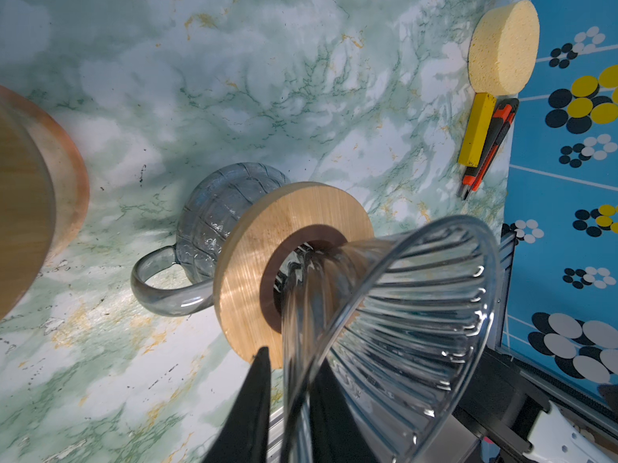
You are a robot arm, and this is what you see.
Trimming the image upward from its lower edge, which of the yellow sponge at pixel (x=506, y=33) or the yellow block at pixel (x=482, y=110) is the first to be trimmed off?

The yellow block

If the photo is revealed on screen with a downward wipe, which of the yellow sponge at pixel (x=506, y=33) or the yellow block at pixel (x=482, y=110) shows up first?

The yellow sponge

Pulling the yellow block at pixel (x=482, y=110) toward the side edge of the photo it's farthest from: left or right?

Left

